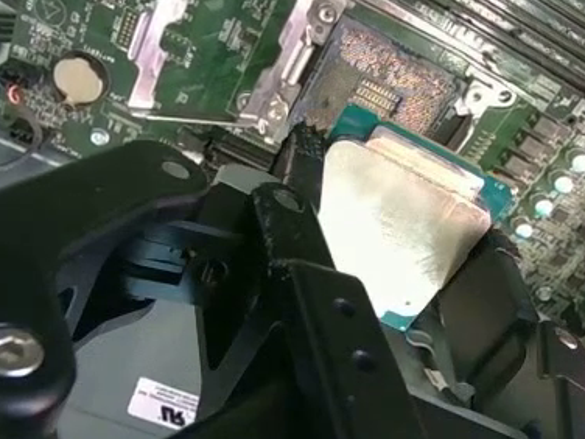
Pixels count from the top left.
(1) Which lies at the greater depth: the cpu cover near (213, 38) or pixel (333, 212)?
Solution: The cpu cover near (213, 38).
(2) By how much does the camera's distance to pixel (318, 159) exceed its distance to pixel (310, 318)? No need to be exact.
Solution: 52 millimetres.
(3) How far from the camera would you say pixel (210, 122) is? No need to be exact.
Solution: 271 millimetres.
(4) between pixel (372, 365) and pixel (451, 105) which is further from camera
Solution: Pixel (451, 105).
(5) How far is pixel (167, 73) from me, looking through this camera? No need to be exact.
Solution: 266 millimetres.
